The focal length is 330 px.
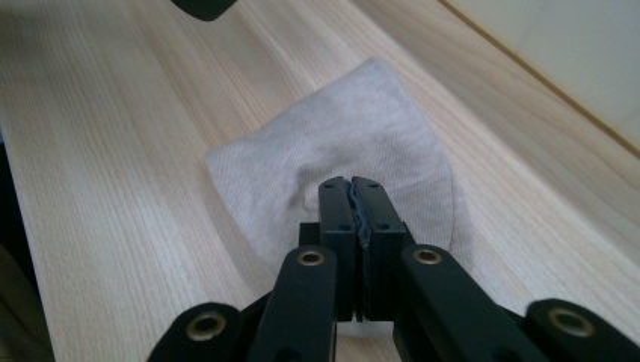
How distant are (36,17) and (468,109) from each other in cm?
25.9

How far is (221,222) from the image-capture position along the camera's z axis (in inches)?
5.40

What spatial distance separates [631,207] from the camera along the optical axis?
135mm

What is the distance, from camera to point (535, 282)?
0.123 metres

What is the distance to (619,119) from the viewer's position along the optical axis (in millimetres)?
142

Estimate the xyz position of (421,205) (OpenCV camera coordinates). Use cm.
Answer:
(3.1, 0.8, 9.9)

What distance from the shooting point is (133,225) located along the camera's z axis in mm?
138

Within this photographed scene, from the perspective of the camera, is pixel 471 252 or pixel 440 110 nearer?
pixel 471 252

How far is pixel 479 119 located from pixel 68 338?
0.193m

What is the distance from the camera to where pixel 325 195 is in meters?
0.080

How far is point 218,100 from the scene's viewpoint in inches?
6.58

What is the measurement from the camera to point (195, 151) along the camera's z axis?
0.504 ft

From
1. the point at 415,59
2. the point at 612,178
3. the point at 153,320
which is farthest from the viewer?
the point at 415,59

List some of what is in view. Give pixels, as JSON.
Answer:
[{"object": "beige cloth", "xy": [355, 151]}]

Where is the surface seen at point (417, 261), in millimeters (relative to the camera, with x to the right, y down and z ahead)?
(18, 15, 61)

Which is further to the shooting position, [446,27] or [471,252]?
[446,27]

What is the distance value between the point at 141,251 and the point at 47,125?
3.56 inches

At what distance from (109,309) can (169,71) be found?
0.397ft
